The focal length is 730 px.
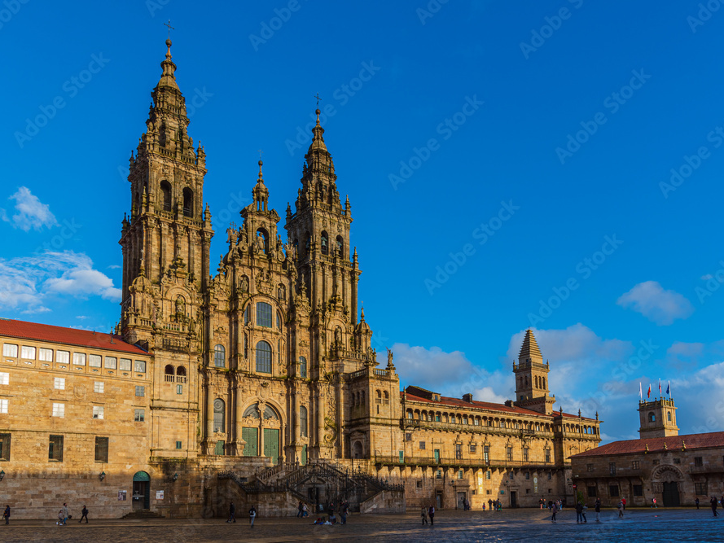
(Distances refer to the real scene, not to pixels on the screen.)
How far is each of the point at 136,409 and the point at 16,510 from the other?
11.8 metres

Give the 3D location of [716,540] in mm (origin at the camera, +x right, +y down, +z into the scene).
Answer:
(15416, 11733, 31482)

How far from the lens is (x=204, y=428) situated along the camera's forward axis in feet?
233

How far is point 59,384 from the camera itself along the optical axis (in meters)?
56.6

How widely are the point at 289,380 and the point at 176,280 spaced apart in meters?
16.3

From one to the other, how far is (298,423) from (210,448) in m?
10.9

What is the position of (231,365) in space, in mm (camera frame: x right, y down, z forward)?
(-13247, 9615, 74776)

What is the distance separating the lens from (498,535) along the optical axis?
38.6m

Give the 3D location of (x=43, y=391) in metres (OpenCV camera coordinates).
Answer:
(-23.97, 9.02, 55.68)

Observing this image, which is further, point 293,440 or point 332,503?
point 293,440

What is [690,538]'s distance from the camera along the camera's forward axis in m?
33.4

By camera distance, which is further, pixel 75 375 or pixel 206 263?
pixel 206 263

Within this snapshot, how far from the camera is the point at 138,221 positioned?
252 feet

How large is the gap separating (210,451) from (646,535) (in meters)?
44.4

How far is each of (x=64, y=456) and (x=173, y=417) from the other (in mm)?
10495

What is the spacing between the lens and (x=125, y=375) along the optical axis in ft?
201

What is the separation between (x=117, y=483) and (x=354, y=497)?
20849mm

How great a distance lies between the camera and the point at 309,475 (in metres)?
66.6

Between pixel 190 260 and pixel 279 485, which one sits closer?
pixel 279 485

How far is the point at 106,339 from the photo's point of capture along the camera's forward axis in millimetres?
63231

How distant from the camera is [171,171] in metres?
79.3
